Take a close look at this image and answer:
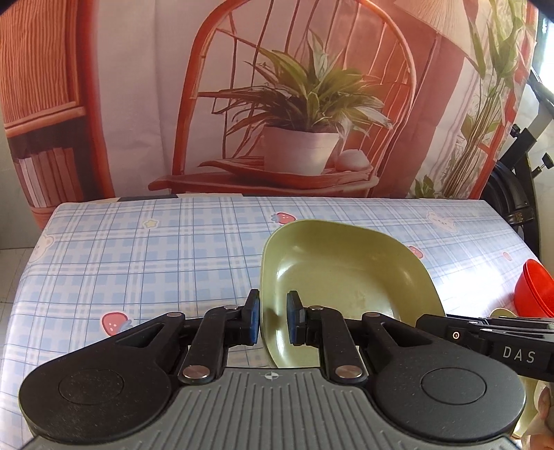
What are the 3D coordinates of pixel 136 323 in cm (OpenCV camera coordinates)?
(-11.4, 7.6, 18.8)

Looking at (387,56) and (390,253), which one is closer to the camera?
(390,253)

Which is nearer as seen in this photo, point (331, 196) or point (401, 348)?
point (401, 348)

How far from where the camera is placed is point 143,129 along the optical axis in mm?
326

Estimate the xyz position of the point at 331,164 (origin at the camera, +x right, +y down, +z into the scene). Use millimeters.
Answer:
(111, -129, 463)

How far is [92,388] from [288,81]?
397mm

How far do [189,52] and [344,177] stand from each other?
14.37 inches

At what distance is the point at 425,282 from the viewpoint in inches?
7.03

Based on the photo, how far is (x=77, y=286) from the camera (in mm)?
198

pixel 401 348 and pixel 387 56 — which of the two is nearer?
pixel 401 348

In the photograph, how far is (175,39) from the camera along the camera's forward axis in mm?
248

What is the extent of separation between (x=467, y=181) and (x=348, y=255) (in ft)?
2.23

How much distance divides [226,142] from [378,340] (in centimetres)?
37.2

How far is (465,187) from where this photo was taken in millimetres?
615

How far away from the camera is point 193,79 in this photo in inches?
11.67

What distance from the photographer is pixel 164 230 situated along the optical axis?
276 millimetres

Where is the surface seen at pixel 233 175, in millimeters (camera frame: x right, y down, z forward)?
(-65, -99, 429)

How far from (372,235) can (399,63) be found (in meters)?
0.36

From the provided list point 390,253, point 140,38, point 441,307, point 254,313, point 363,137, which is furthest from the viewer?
point 363,137

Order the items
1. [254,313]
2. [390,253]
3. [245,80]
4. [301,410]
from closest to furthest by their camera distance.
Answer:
[301,410], [254,313], [390,253], [245,80]

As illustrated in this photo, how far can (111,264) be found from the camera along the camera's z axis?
0.744 feet

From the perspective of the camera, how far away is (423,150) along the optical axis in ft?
1.64

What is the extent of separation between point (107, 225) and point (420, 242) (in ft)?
1.38
